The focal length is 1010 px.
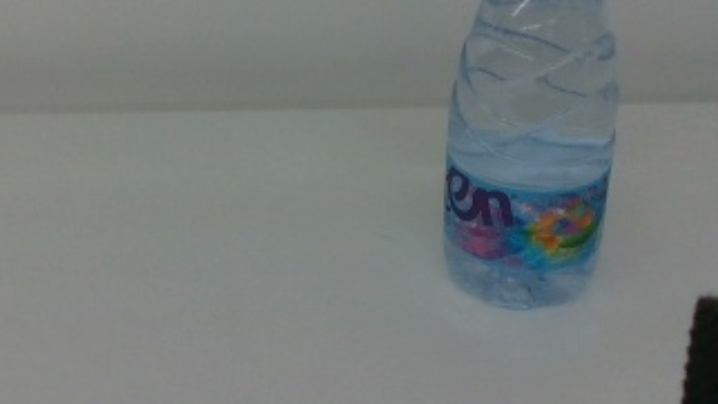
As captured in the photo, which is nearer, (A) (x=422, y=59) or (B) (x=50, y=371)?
(B) (x=50, y=371)

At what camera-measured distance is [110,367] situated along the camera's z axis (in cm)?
39.8

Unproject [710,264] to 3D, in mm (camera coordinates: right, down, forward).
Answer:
(156, 27, 472)

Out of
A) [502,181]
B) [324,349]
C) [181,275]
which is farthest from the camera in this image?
[181,275]

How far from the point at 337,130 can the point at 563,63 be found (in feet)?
0.749

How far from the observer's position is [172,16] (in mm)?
625

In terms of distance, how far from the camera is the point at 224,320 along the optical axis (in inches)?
16.79

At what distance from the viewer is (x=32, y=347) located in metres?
0.408

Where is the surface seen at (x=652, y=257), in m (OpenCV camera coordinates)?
(0.132, 0.025, 0.475)

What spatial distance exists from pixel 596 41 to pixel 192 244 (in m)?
0.208

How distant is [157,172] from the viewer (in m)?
0.537

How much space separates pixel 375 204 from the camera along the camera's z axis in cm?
51.3

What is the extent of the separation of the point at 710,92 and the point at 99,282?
1.417ft

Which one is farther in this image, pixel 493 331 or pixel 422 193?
pixel 422 193

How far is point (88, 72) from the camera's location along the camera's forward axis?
2.090ft

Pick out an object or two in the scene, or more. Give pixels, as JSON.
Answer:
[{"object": "small water bottle", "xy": [531, 108]}]

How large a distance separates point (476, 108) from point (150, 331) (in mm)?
162

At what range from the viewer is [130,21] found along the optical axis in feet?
2.046
